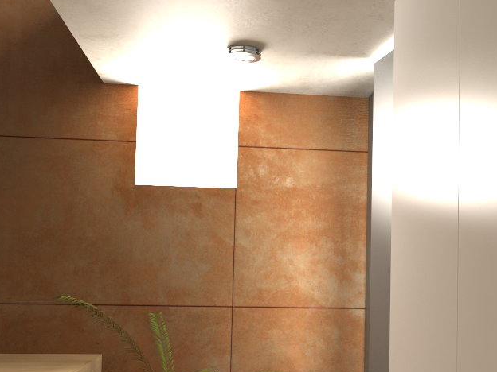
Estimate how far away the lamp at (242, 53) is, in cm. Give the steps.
Opposite edges: (228, 52), (261, 54)
Real span ≈ 16.5 cm
Span in the image = √((261 - 228)² + (54 - 52)²) = 33 px
Focal length ≈ 710 px
Depth = focal length × real span / span in the image = 710 × 16.5 / 33 = 355.0 cm
